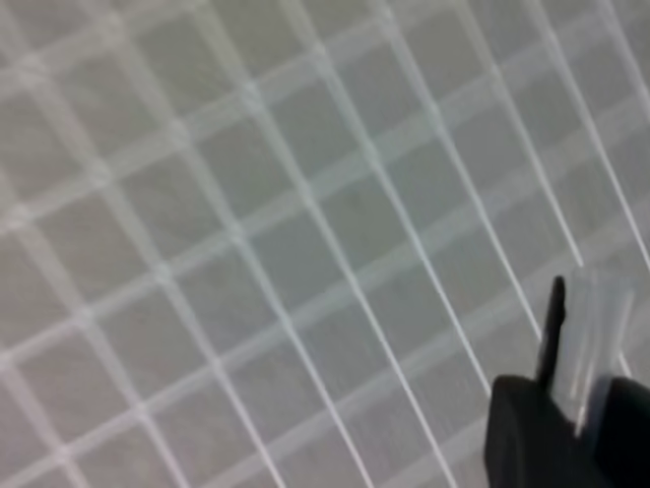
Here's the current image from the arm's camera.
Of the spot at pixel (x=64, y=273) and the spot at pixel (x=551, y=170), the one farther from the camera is the spot at pixel (x=551, y=170).
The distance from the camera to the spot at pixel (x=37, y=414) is twenty-six centimetres.
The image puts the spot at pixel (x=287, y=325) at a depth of twenty-nine centimetres.
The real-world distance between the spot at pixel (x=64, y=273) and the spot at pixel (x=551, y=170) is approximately twenty-four centimetres.
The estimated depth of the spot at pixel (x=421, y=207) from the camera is thirty-one centimetres.
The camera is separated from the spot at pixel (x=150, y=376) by twenty-seven centimetres.
